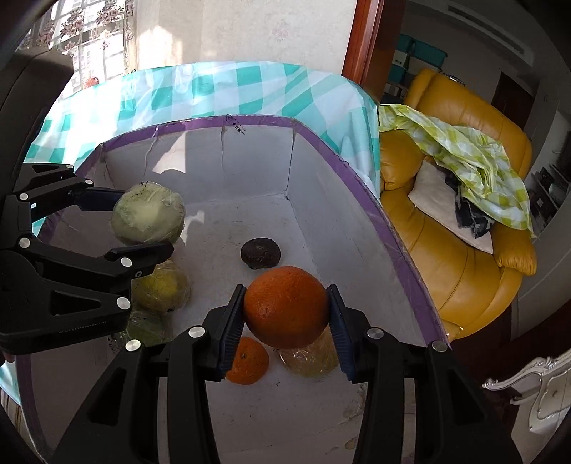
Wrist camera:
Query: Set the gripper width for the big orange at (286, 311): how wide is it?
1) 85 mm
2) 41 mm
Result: 2
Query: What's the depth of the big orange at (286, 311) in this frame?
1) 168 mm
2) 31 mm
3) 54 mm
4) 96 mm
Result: 4
